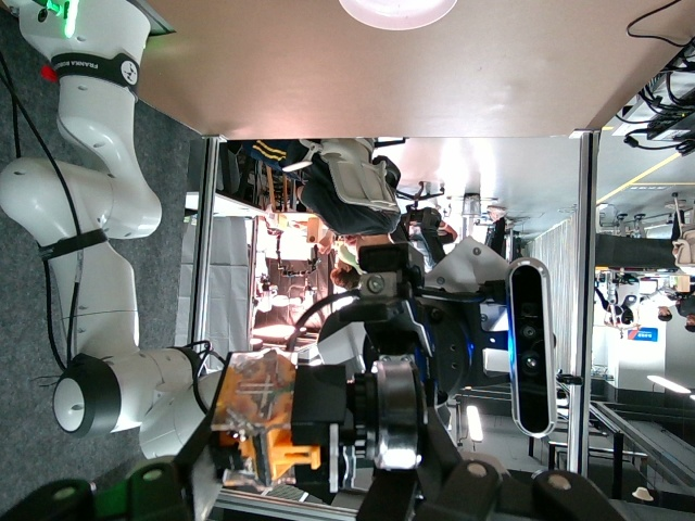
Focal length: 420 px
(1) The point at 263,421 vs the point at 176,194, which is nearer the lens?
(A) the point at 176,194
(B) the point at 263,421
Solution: (B)
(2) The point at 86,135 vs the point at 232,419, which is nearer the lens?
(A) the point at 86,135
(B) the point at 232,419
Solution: (B)
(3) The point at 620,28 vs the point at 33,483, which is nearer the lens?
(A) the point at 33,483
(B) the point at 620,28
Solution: (B)
